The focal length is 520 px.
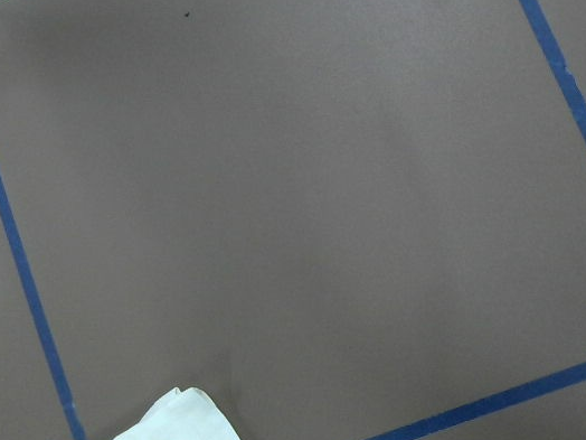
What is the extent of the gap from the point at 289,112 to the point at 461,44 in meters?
0.123

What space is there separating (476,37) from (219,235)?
21.8 centimetres

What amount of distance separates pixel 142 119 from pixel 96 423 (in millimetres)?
220

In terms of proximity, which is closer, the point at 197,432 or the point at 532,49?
the point at 532,49

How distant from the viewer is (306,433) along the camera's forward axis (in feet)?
1.130

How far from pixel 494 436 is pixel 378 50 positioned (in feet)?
0.845

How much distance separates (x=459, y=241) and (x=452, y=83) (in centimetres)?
10.3

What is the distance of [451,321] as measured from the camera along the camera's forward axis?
32.7 cm

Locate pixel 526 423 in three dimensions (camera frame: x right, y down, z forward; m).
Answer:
(0.143, 0.124, 0.315)

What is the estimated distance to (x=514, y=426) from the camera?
316 mm

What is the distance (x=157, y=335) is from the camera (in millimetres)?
371

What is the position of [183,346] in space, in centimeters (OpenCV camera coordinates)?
(-7.5, 8.8, 36.6)

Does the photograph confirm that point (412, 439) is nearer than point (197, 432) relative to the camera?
Yes

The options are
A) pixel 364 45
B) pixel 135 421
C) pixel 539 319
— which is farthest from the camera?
pixel 135 421

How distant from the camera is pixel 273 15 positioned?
0.362m

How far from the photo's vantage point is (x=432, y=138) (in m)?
0.334

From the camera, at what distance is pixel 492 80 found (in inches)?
12.87

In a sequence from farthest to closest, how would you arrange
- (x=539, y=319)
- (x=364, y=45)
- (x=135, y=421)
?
(x=135, y=421)
(x=364, y=45)
(x=539, y=319)

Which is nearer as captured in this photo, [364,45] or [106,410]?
[364,45]

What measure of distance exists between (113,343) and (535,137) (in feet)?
1.047

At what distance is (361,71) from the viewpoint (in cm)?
34.6

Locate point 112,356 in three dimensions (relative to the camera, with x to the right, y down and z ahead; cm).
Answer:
(-12.8, 9.7, 37.8)

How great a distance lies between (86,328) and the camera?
383mm
